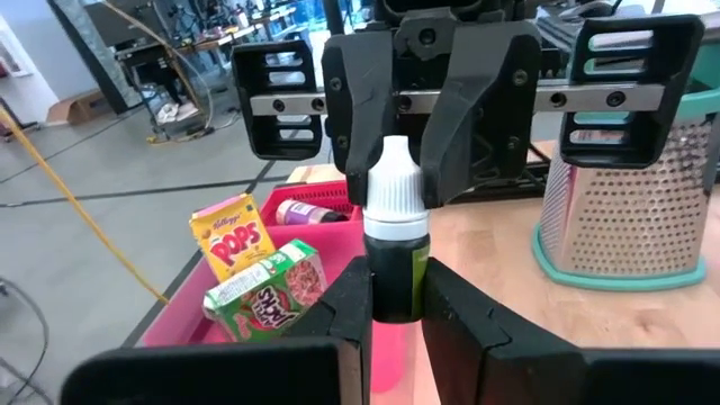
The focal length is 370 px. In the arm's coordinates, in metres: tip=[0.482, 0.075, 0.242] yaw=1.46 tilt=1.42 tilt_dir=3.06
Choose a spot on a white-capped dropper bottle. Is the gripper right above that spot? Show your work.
White-capped dropper bottle: pixel (394, 212)
Spot straight below the gripper: (396, 269)
Error right in the picture ≈ 0.003 m
Error up in the picture ≈ -0.008 m, ignoring height (the point only appears above the landing spot because of the viewpoint)
Picture right, in the arm's axes = (cos(yaw), sin(yaw)) = (cos(1.46), sin(1.46)) = (0.111, 0.994)
Picture up, in the arm's axes = (-sin(yaw), cos(yaw)) = (-0.994, 0.111)
Move = error right × picture right + error up × picture up = 0.003 × (0.111, 0.994) + (-0.008) × (-0.994, 0.111) = (0.008, 0.002) m
New position = tip + move = (0.482, 0.075) + (0.008, 0.002) = (0.490, 0.077) m
Length of the move = √(0.008² + 0.002²) = 0.008 m
Lined up (within 0.02 m)? 0.008 < 0.02, so yes
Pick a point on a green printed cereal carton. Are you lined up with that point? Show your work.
Green printed cereal carton: pixel (266, 296)
Spot straight below the gripper: (396, 269)
Error right in the picture ≈ -0.150 m
Error up in the picture ≈ 0.199 m, ignoring height (the point only appears below the landing spot because of the viewpoint)
Picture right, in the arm's axes = (cos(yaw), sin(yaw)) = (cos(1.46), sin(1.46)) = (0.111, 0.994)
Picture up, in the arm's axes = (-sin(yaw), cos(yaw)) = (-0.994, 0.111)
Move = error right × picture right + error up × picture up = -0.150 × (0.111, 0.994) + 0.199 × (-0.994, 0.111) = (-0.214, -0.127) m
New position = tip + move = (0.482, 0.075) + (-0.214, -0.127) = (0.268, -0.052) m
Length of the move = √((-0.214)² + (-0.127)²) = 0.249 m
Lined up (within 0.02 m)? 0.249 ≥ 0.02, so no
